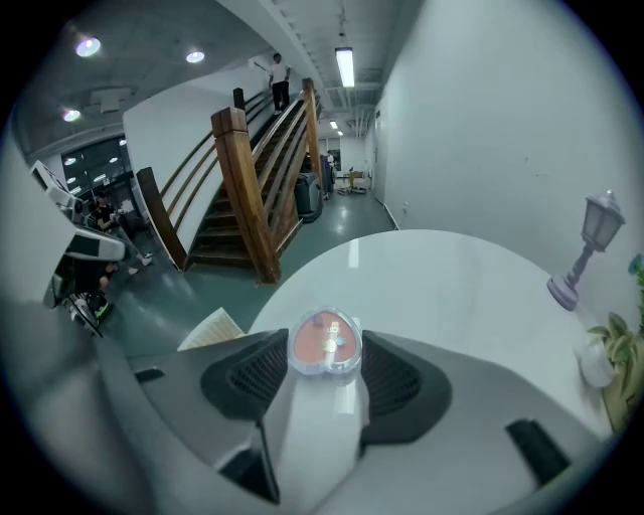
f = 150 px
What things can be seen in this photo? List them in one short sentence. In view are a gripper, a clear-rimmed compact with a pinkish center, a round white table, a small lamp-post ornament, a plant, a wooden staircase, ceiling lights and a few people.
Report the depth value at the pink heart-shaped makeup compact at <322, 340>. About 0.3 ft.
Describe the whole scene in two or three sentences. A fisheye view looks past a gripper toward a white table with a rounded edge, with a small lamp-post ornament and a plant on the right. Behind it, a wooden staircase with a person standing near the top rises beside a long corridor with a grey-green floor and white walls. More equipment and a seated person are visible on the left under round ceiling lights.
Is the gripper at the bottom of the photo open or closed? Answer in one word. Open
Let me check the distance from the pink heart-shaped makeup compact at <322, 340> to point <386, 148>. It's about 9.3 ft.
